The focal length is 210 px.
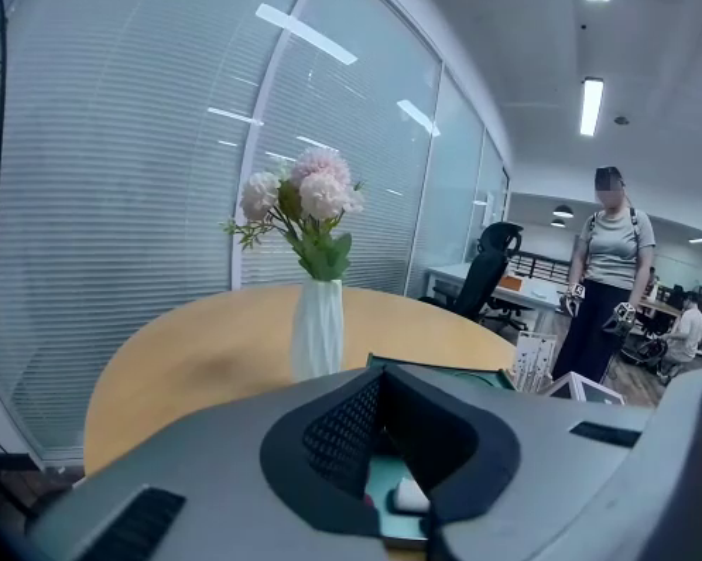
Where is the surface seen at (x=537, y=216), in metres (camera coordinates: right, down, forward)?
(3.701, -1.224, 3.144)

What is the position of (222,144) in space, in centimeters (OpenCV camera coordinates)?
(-44.4, -43.1, 59.1)

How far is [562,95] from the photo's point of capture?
1.363 metres

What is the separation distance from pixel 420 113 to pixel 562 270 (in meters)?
4.113

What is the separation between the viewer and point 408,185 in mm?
1265

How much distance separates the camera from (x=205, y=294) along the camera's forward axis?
0.714 m

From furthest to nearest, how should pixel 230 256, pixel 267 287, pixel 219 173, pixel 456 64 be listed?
pixel 456 64
pixel 267 287
pixel 230 256
pixel 219 173

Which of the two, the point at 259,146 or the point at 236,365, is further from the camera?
the point at 259,146

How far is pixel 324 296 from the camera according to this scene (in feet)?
0.851

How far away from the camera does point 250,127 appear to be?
0.618 m

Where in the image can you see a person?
(610, 272)

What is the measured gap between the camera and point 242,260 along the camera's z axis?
76.1 centimetres

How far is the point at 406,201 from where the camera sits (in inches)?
50.93

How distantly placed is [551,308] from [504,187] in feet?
10.539

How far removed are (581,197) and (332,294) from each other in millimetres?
4975

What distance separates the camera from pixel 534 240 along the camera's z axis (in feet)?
10.931

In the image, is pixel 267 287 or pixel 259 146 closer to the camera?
pixel 259 146

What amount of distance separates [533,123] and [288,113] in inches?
157.36
